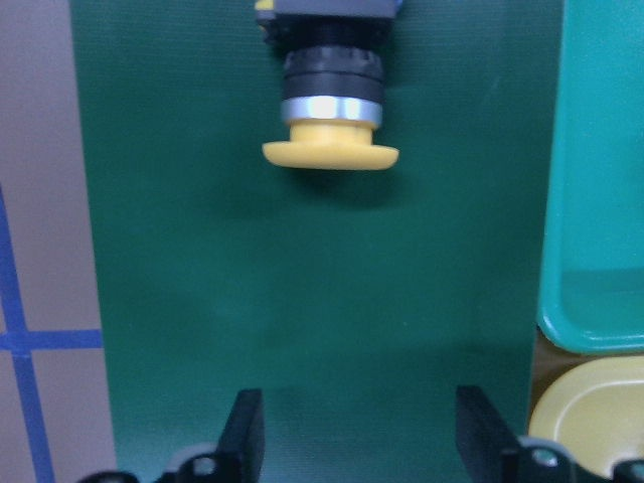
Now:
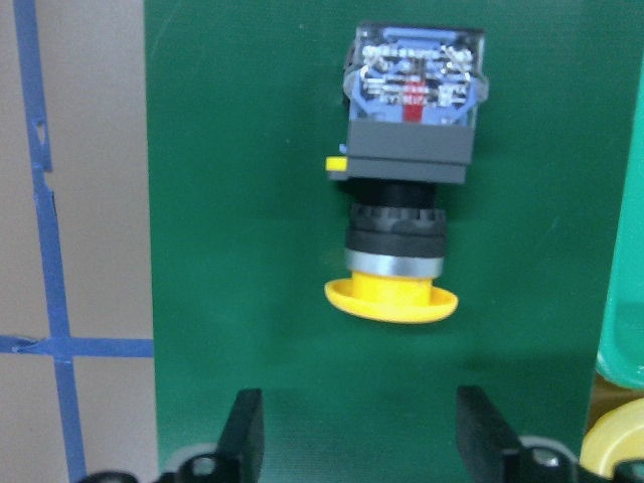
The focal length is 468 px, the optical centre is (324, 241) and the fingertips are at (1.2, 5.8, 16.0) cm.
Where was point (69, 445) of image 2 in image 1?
[34, 444]
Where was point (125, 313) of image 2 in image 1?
[82, 303]
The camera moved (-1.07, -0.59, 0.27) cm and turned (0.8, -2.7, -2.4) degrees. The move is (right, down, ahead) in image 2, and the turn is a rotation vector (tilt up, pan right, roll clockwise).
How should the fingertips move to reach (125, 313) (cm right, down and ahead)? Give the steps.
Same point in image 1: (82, 303)
Lens distortion: small
Without the rotation = (82, 303) rotated by (-0.8, 2.7, 2.4) degrees = (106, 299)
Parallax in x = 106 - 125 = -19 px
Pixels from centre = 106 - 324 = -218 px
Depth = (focal length * move right - pixels from centre * move ahead) / parallax = (468 * (-1.07) - (-218) * 0.27) / (-19) = (-500.76 - (-58.86)) / (-19) = -441.9 / (-19) = 23.3 cm
Right of the camera = (x - centre x) * depth / focal length = (125 - 324) * 23.3 / 468 = -9.9 cm
Down from the camera = (y - centre y) * depth / focal length = (313 - 241) * 23.3 / 468 = 3.6 cm
Offset = (right, down, depth) - fingertips = (-9.9, 3.6, 23.3) - (1.2, 5.8, 16.0) = (-11.1, -2.2, 7.3) cm
Between the fingers? no
